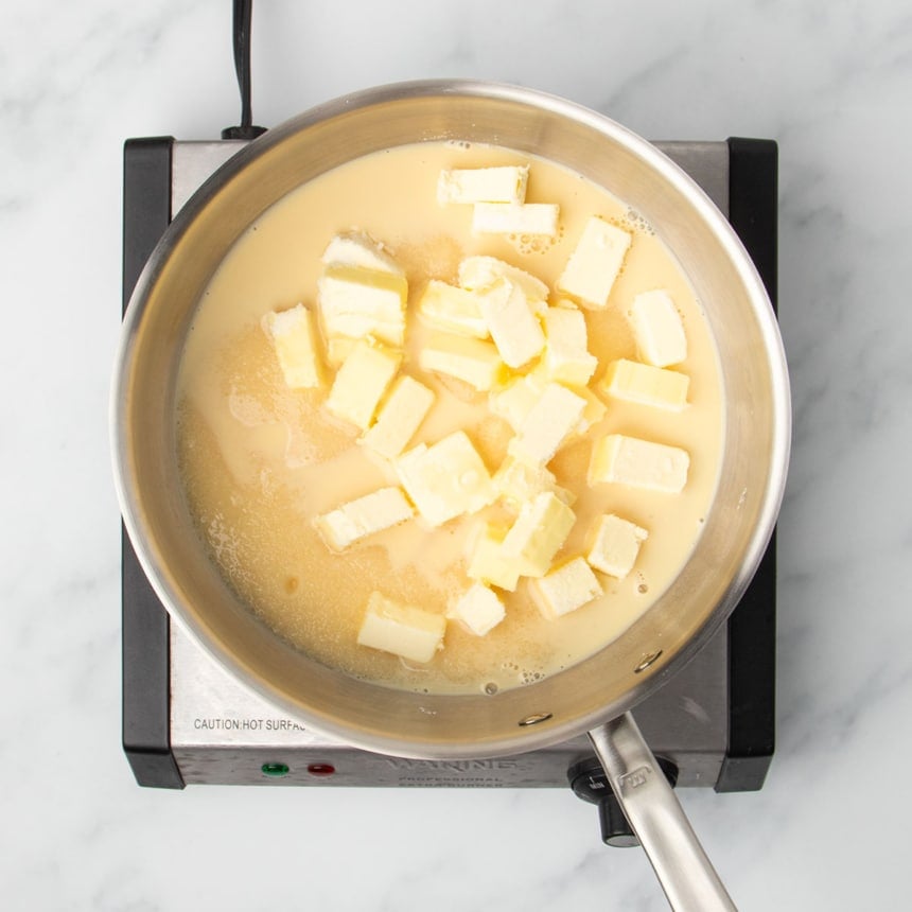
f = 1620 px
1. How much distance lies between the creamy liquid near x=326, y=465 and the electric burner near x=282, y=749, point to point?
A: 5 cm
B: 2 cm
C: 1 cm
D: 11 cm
D: 11 cm
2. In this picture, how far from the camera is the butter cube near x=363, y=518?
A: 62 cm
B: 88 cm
A: 62 cm
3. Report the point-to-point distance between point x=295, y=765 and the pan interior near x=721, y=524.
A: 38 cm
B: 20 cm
B: 20 cm
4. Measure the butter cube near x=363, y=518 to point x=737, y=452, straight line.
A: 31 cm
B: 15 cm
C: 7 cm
B: 15 cm
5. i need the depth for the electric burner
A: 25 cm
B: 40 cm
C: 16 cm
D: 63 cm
D: 63 cm
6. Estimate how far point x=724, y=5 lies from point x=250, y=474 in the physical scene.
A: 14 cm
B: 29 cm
B: 29 cm
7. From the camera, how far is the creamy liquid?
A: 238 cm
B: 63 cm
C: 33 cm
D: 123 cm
B: 63 cm
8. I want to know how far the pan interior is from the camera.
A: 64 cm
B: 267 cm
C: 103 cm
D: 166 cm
A: 64 cm
